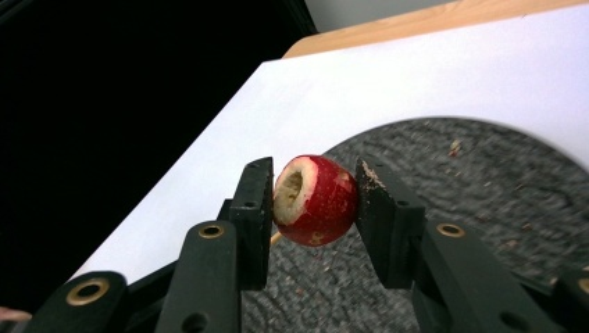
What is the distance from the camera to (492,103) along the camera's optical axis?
22.4cm

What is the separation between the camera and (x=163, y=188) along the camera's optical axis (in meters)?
0.463

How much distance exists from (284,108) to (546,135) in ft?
0.946

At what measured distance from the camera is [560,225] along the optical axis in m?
0.139

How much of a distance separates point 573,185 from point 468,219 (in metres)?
0.049

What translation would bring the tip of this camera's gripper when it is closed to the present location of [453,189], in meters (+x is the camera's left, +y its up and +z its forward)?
(-0.090, -0.008, 0.073)

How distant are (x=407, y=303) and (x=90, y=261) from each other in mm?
447

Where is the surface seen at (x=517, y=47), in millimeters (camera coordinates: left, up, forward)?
(-183, 97, 245)

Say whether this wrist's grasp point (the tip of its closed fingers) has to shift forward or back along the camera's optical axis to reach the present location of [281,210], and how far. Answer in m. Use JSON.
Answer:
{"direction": "back", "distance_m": 0.019}

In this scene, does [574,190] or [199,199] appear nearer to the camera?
[574,190]

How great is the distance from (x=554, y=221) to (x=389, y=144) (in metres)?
0.111

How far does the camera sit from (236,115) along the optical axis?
1.587 ft

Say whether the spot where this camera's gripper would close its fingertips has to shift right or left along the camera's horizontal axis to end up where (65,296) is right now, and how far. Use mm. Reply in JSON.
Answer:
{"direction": "left", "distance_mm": 48}

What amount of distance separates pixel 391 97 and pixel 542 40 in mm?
121

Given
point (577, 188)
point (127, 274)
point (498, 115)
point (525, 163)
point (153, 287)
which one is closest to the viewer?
point (153, 287)

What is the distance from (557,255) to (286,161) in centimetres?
23.5

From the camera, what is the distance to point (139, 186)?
2.735 feet

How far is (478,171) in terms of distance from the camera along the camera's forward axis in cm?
18.0

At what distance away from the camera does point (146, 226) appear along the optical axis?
0.410 metres

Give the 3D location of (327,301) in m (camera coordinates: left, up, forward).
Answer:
(-0.021, -0.085, 0.189)

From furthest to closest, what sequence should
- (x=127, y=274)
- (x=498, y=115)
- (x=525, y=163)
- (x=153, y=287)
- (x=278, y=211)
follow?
(x=127, y=274) > (x=498, y=115) > (x=525, y=163) > (x=278, y=211) > (x=153, y=287)

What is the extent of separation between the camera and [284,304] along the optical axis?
199 millimetres

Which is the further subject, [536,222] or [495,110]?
[495,110]

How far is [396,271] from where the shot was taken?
3.03 inches

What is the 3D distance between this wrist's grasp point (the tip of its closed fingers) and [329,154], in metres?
0.145

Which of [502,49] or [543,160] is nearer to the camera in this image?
[543,160]

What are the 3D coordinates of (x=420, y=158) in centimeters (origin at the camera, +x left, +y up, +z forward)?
(-8.8, 0.5, 21.1)
